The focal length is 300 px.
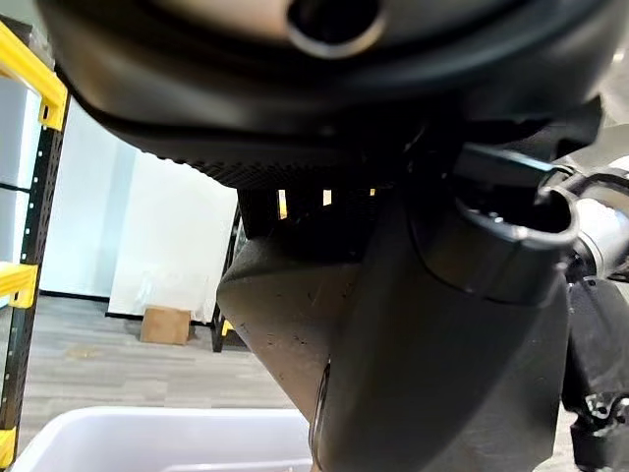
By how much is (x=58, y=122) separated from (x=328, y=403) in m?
0.93

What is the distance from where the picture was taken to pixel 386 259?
0.06 metres

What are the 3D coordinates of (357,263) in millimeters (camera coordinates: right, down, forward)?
(8, 4, 79)

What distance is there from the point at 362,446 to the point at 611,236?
0.754ft

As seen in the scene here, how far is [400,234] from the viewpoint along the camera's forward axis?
6.1cm

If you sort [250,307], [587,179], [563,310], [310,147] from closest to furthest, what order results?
[310,147] → [563,310] → [250,307] → [587,179]

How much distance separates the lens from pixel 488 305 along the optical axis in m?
0.06

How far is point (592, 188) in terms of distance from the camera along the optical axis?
22.2 centimetres

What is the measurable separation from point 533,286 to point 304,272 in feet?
0.18

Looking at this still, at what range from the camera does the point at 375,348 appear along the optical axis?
0.07 m

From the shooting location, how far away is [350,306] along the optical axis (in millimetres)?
79

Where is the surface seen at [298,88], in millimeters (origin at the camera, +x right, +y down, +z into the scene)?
(-4, -26, 48)

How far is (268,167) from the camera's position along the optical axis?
0.07 m

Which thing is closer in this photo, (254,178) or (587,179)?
(254,178)

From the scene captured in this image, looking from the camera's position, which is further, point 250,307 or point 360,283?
point 250,307

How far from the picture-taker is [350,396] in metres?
0.08

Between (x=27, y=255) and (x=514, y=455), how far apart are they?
97.1cm

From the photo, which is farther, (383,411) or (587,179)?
(587,179)

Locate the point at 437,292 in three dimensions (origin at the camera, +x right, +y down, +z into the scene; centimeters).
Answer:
(2.3, 0.9, 6.0)

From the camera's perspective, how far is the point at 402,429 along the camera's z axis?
0.08 m

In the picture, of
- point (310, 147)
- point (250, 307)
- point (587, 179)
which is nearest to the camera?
point (310, 147)

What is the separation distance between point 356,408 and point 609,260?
226 millimetres

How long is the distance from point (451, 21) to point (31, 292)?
1.00 metres
